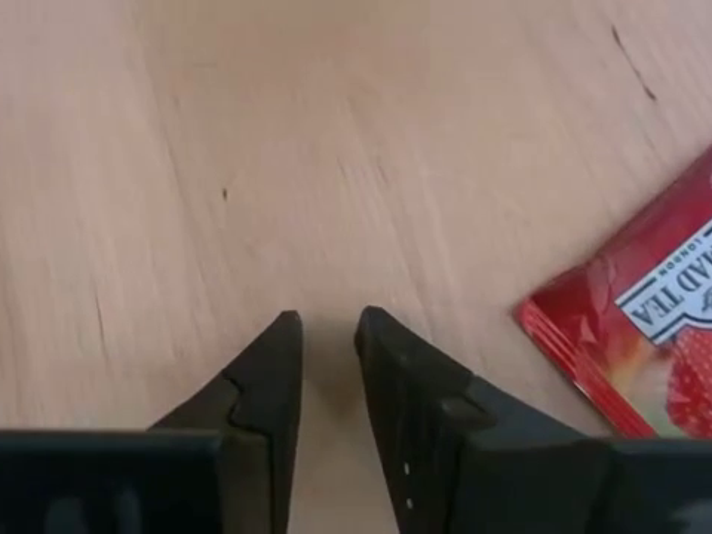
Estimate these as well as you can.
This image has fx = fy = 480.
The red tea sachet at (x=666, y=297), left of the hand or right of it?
To grasp the red tea sachet at (x=666, y=297), the jaws have to slide right.
